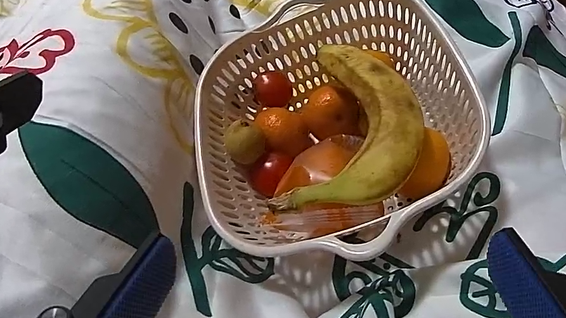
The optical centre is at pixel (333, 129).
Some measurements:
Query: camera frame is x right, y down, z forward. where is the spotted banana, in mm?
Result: 29, 0, 210
